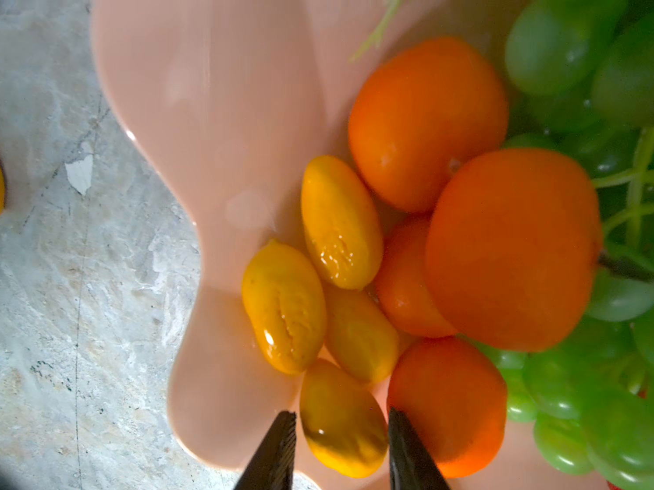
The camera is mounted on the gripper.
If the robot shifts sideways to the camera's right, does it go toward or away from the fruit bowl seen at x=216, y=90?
away from
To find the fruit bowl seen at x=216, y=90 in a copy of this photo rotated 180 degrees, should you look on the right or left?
right
